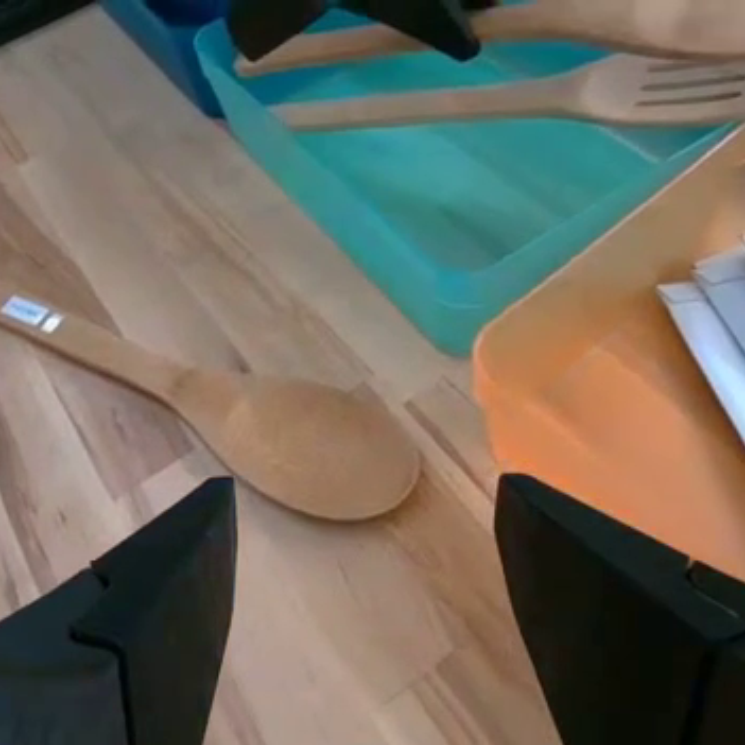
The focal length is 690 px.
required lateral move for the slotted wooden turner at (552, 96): right
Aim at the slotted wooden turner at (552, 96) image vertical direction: up
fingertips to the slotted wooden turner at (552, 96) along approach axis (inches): 10
